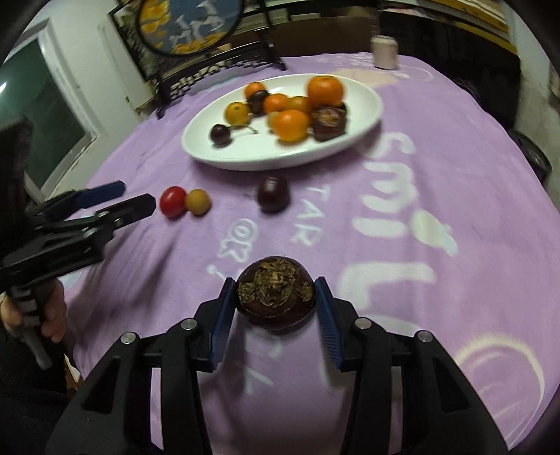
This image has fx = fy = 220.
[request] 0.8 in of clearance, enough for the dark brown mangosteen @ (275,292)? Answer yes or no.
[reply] No
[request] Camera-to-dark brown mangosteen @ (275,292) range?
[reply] 4.0 in
